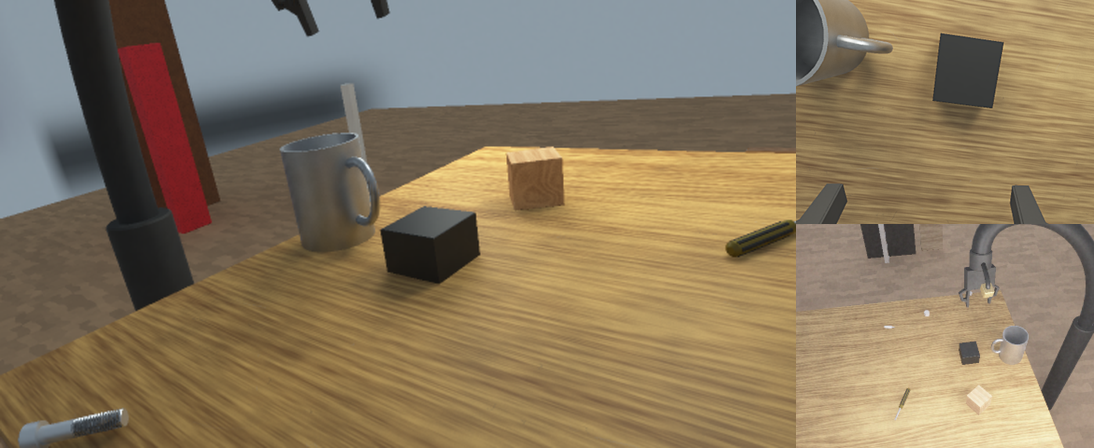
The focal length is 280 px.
The image puts the surface at (1084, 90) at a depth of 332 mm.
The block near (967, 70) sits 282 mm from the camera.
In this image, the depth of the mug near (805, 34) is roughly 314 mm.
In camera coordinates, the surface at (1080, 45) has a depth of 320 mm.
The scene depth at the surface at (1064, 168) is 354 mm.
The z-distance from the camera to the surface at (1044, 153) is 349 mm.
